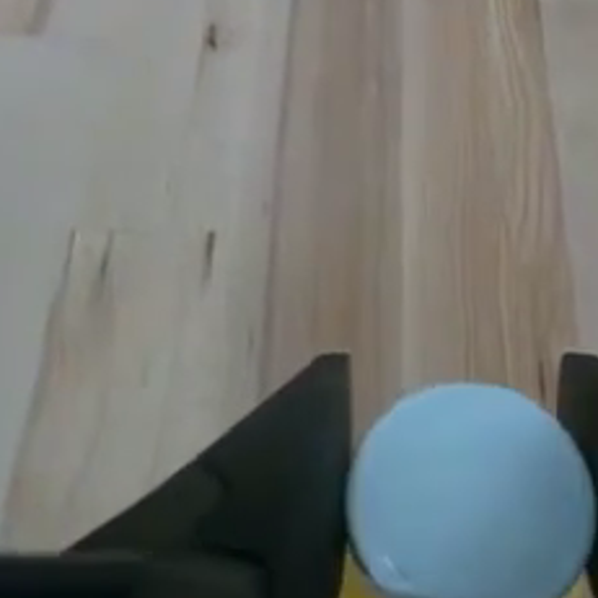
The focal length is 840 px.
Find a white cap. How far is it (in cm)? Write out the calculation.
Location: (469, 503)
Edges: (368, 576), (571, 442)
Span in the image = √((571 − 368)² + (576 − 442)²) = 243 px
Physical span ≈ 2.6 cm
Distance from the camera = focal length × physical span / span in the image = 840 × 2.6 / 243 = 9.0 cm
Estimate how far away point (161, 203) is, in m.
0.23
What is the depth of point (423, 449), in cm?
9.1
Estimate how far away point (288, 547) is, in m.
0.07
